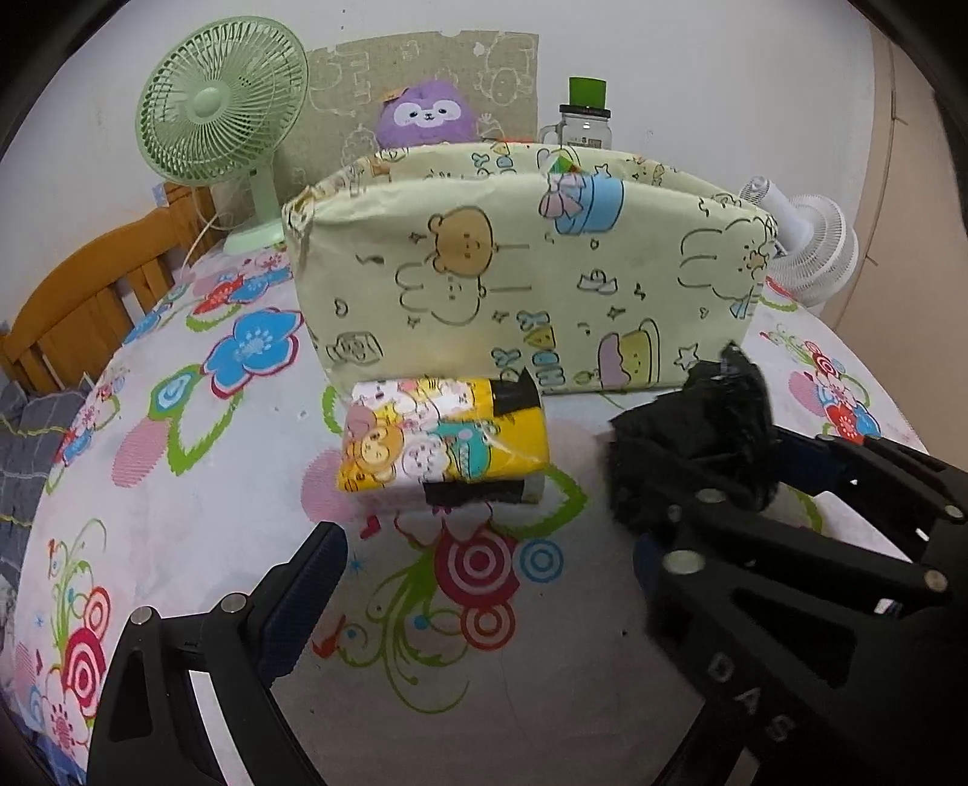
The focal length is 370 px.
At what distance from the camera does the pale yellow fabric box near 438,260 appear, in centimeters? 10.9 centimeters.
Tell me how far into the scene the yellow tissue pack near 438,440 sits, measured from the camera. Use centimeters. 12.0 centimeters.
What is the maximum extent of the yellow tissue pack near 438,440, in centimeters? 6.9 centimeters.
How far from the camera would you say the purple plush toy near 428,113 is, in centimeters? 35.7 centimeters.
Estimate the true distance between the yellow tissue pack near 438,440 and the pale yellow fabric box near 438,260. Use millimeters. 58 millimeters.
